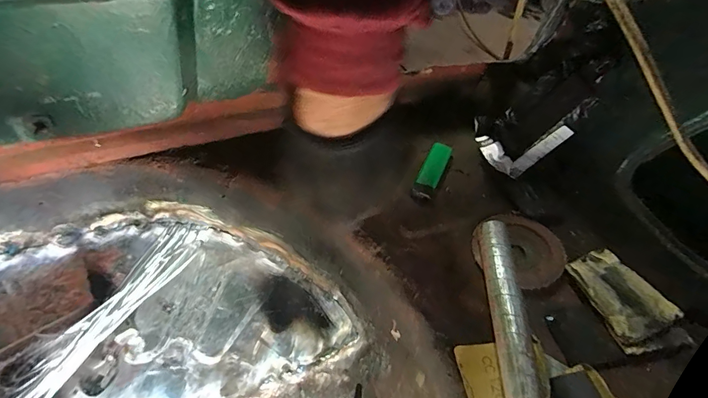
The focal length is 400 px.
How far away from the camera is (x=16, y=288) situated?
18.36 inches

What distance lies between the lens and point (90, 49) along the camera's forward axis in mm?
326

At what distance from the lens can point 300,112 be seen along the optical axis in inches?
9.55

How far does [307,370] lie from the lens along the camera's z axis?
17.43 inches

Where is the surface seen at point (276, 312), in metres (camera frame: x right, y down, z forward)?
(-0.092, 0.133, 0.475)

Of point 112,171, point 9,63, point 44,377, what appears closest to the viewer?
point 9,63

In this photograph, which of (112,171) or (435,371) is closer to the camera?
(435,371)

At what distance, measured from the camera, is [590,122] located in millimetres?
381

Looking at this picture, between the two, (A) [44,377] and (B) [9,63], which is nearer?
(B) [9,63]

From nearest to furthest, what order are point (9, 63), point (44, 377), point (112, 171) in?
point (9, 63) → point (44, 377) → point (112, 171)

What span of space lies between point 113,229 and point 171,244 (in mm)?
108

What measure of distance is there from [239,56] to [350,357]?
1.115ft

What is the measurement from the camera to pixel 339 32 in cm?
21.1

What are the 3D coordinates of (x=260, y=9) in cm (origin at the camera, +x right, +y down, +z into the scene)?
(-8.5, -17.1, 36.2)

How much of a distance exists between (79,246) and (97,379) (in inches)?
6.66

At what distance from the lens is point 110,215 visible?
0.497 meters

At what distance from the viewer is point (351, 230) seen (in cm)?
40.0

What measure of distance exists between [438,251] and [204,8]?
0.990ft

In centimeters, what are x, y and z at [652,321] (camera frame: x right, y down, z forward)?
(24.7, 10.1, 33.5)

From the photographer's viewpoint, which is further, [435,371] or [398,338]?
[398,338]

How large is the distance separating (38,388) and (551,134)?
528mm

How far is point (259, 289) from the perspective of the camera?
19.31 inches

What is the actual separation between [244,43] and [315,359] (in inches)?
13.38
